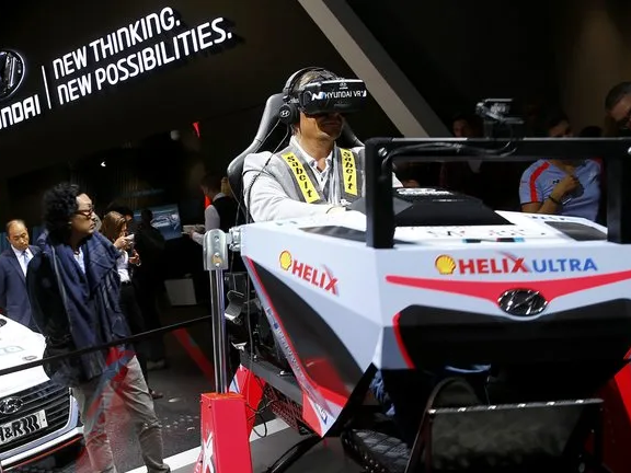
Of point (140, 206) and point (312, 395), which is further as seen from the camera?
point (140, 206)

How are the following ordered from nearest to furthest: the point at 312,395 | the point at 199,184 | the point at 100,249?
the point at 312,395 → the point at 100,249 → the point at 199,184

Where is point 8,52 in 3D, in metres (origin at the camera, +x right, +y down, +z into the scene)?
(-2.17, -1.30, 5.86)

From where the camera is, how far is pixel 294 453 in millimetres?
2934

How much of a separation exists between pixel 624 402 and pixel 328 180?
46.4 inches

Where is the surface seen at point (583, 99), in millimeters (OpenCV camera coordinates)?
(1301, -668, 4026)

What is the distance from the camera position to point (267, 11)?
16.3 ft

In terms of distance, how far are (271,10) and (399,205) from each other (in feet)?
10.5

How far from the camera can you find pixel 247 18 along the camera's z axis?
499 cm

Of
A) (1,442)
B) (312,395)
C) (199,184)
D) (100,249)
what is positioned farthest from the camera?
(199,184)

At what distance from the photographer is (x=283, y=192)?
2645mm

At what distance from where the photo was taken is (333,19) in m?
4.73

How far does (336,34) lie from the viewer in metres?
4.73

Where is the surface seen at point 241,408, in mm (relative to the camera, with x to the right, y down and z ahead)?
(-207, 484, 2326)

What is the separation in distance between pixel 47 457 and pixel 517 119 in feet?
8.63

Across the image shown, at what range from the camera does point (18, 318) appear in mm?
5044

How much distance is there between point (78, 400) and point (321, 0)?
8.61 feet

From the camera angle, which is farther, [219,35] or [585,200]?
[219,35]

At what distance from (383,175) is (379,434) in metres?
0.80

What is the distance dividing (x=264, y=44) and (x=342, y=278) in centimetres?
341

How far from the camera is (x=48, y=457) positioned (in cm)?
354

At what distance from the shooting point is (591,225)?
211cm
